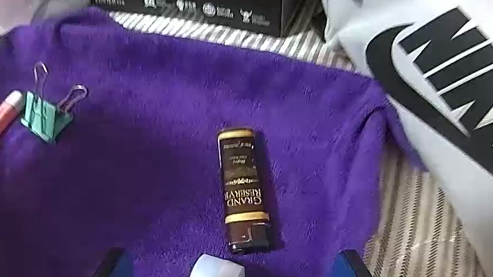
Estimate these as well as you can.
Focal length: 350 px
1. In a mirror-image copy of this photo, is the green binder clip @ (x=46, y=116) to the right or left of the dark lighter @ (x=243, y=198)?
right
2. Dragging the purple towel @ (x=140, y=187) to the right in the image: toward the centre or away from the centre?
toward the centre
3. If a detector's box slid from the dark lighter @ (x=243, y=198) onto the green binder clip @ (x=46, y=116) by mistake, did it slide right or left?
left
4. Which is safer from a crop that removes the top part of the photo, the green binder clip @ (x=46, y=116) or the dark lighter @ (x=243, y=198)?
the dark lighter
